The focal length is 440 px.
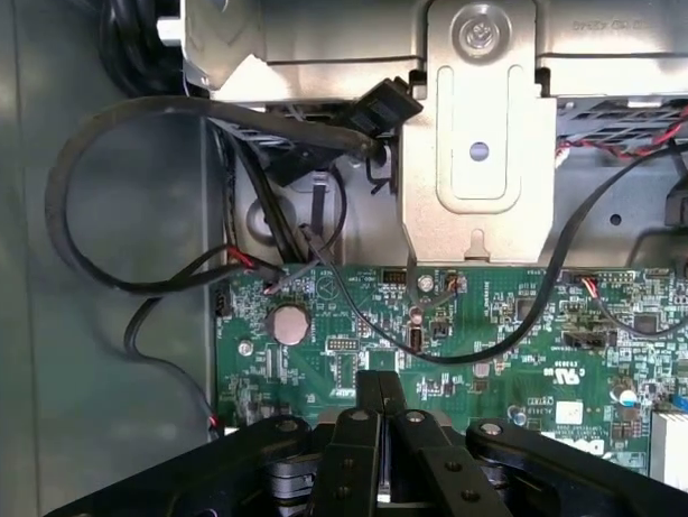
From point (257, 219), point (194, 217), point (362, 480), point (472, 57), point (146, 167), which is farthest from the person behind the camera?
point (257, 219)

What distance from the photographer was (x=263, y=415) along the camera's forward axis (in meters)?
0.237

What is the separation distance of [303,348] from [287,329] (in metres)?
0.014

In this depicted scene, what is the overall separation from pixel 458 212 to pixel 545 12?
6.7 cm

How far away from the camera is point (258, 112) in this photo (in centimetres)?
13.4

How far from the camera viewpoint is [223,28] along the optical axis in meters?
0.107

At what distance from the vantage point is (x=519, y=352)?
8.87 inches

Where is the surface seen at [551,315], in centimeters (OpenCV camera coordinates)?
(10.6, 2.9, 22.3)

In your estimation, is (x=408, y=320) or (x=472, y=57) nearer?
(x=472, y=57)

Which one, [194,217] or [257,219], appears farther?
[257,219]

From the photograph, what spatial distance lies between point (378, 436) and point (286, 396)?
14.7 cm

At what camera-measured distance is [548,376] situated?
22.5cm

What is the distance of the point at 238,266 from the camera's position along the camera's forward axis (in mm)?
187

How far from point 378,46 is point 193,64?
0.234ft

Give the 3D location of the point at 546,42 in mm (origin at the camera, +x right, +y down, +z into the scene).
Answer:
(64, -68, 138)

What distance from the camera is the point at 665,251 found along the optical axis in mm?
232

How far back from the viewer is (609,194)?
231 millimetres

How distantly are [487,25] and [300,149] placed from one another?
0.291ft

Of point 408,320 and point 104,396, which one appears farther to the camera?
point 408,320

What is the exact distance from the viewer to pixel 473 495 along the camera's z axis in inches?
2.92

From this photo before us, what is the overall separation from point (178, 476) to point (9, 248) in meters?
0.069

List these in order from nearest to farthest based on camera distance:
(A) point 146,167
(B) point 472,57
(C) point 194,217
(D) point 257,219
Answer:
(B) point 472,57
(A) point 146,167
(C) point 194,217
(D) point 257,219

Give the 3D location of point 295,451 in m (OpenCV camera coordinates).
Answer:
(-0.011, 0.043, 0.097)
